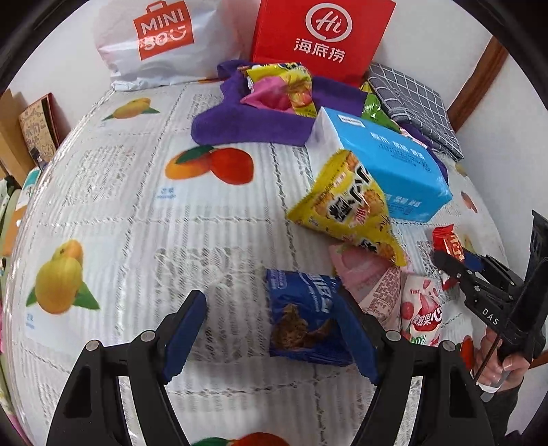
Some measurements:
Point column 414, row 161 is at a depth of 159 mm.
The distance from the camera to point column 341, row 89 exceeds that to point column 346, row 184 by 187 mm.
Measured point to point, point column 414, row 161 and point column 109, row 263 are 274 mm apart.
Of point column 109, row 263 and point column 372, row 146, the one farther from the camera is point column 372, row 146.
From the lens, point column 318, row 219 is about 143 mm away.
